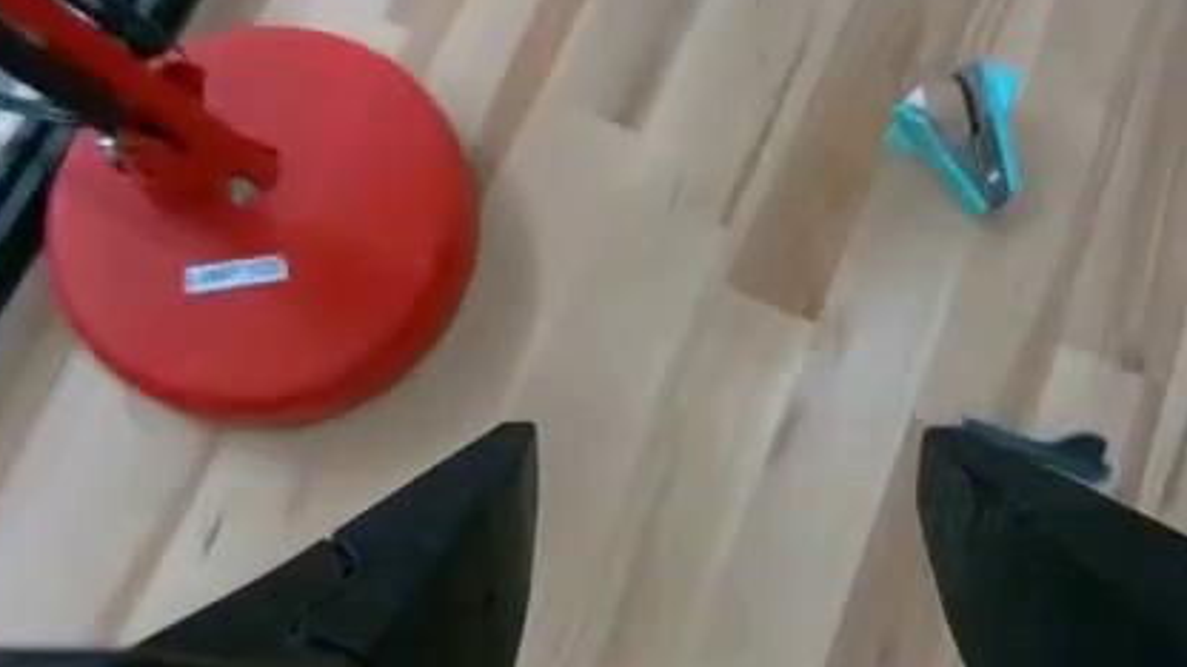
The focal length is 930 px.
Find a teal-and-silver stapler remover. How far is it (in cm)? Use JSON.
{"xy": [960, 129], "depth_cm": 37.2}
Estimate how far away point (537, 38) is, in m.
0.37
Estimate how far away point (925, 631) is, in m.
0.32
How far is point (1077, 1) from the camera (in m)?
0.39
